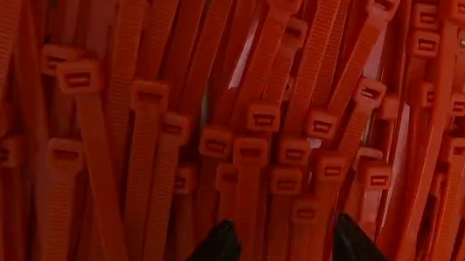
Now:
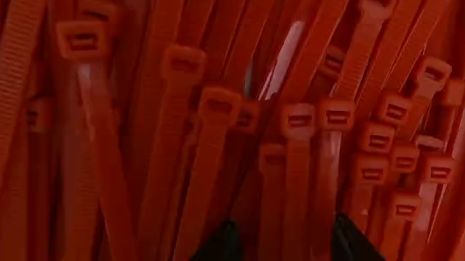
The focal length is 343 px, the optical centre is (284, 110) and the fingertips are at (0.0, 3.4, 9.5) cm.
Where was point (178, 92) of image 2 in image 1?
[146, 120]
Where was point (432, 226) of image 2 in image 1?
[381, 227]
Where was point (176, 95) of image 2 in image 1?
[144, 123]
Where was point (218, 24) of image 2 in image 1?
[173, 60]
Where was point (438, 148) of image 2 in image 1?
[377, 158]
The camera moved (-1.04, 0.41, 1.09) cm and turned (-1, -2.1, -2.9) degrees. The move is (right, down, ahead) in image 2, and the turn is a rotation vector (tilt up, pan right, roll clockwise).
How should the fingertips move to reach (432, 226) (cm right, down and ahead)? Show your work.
Same point in image 1: (381, 227)
Lens distortion: small
Without the rotation = (381, 227) rotated by (1, 2.1, 2.9) degrees = (388, 227)
Parallax in x = 388 − 432 = -44 px
Pixels from centre = 388 − 284 = 104 px
Depth = (focal length × move right − pixels from centre × move ahead) ÷ parallax = (343 × (-1.04) − 104 × 1.09) ÷ (-44) = (-356.72 − 113.36) ÷ (-44) = -470.08 ÷ (-44) = 10.7 cm
Right of the camera = (x − centre x) × depth ÷ focal length = (432 − 284) × 10.7 ÷ 343 = 4.6 cm
Down from the camera = (y − centre y) × depth ÷ focal length = (226 − 110) × 10.7 ÷ 343 = 3.6 cm
Offset = (right, down, depth) − fingertips = (4.6, 3.6, 10.7) − (0.0, 3.4, 9.5) = (4.6, 0.2, 1.2) cm
Is that point where the fingertips would close? maybe
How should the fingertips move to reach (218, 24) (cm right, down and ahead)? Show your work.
Same point in image 1: (173, 60)
Lens distortion: small
Without the rotation = (173, 60) rotated by (1, 2.1, 2.9) degrees = (189, 49)
Parallax in x = 189 − 218 = -29 px
Pixels from centre = 189 − 284 = -95 px
Depth = (focal length × move right − pixels from centre × move ahead) ÷ parallax = (343 × (-1.04) − (-95) × 1.09) ÷ (-29) = (-356.72 − (-103.55)) ÷ (-29) = -253.17 ÷ (-29) = 8.7 cm
Right of the camera = (x − centre x) × depth ÷ focal length = (218 − 284) × 8.7 ÷ 343 = -1.7 cm
Down from the camera = (y − centre y) × depth ÷ focal length = (24 − 110) × 8.7 ÷ 343 = -2.2 cm
Offset = (right, down, depth) − fingertips = (-1.7, -2.2, 8.7) − (0.0, 3.4, 9.5) = (-1.7, -5.6, -0.8) cm
Is that point where the fingertips would close? no
